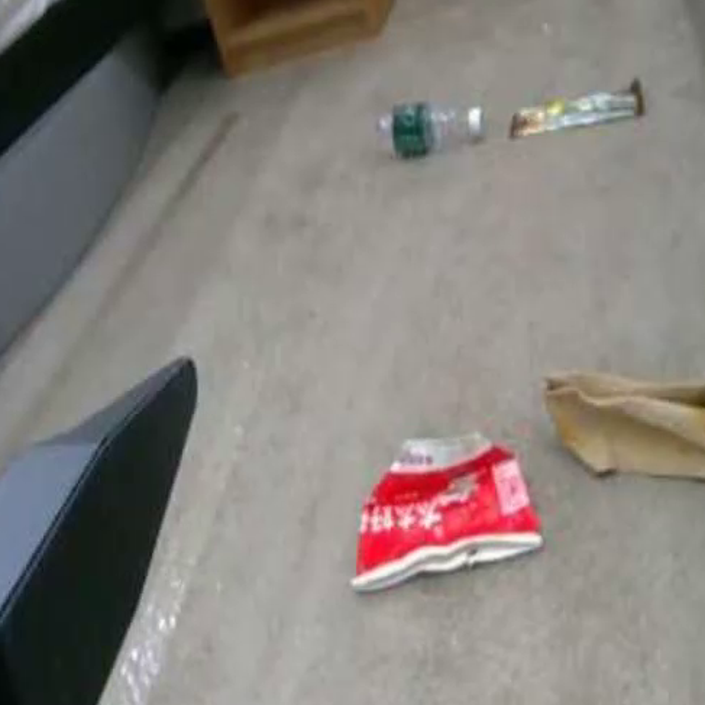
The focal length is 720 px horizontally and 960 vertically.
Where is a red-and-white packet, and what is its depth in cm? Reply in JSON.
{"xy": [448, 505], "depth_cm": 64.1}
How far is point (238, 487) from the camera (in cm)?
76.4
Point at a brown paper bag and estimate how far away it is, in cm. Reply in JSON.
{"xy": [657, 423], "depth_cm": 61.0}
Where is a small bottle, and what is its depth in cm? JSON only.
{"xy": [427, 128], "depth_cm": 116.3}
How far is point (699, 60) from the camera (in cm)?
113.7
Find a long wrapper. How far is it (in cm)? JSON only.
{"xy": [579, 107], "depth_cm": 112.7}
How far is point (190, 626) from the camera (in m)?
0.66
